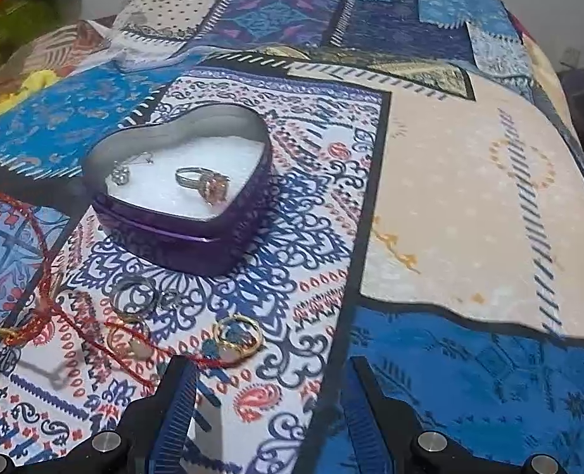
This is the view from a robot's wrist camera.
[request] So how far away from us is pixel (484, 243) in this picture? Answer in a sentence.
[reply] The distance between the camera and pixel (484, 243) comes out to 7.7 inches.
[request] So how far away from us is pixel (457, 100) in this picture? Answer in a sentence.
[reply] The distance between the camera and pixel (457, 100) comes out to 11.8 inches.
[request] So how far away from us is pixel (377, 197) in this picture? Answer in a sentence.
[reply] The distance between the camera and pixel (377, 197) comes out to 8.6 inches.
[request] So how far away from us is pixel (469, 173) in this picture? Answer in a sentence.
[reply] The distance between the camera and pixel (469, 173) comes out to 9.3 inches.
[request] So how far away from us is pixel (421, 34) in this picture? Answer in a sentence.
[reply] The distance between the camera and pixel (421, 34) comes out to 21.2 inches.
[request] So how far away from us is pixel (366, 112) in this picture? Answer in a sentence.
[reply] The distance between the camera and pixel (366, 112) comes out to 10.7 inches.
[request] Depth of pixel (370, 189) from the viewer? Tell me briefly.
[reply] The image puts pixel (370, 189) at a depth of 8.7 inches.
